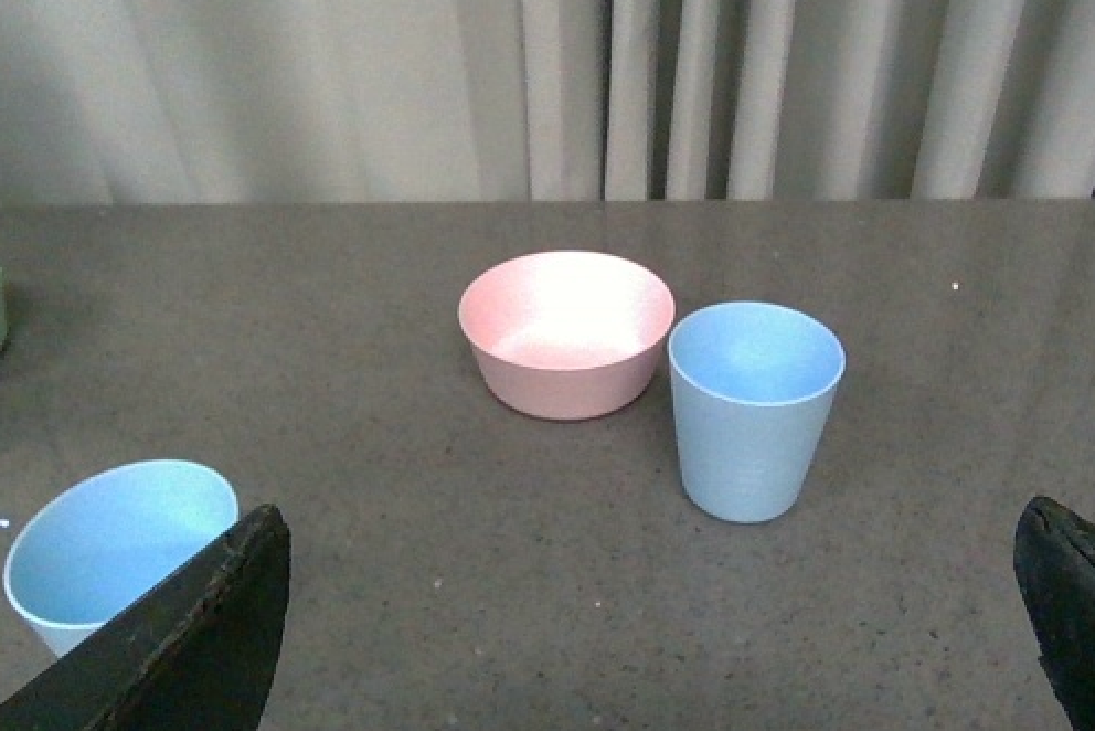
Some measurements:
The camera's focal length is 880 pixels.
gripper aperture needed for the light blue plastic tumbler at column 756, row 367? 66 mm
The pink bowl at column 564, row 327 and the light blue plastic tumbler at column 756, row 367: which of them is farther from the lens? the pink bowl
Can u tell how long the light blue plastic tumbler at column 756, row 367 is 103 mm
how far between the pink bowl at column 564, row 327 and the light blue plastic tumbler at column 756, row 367 148 mm
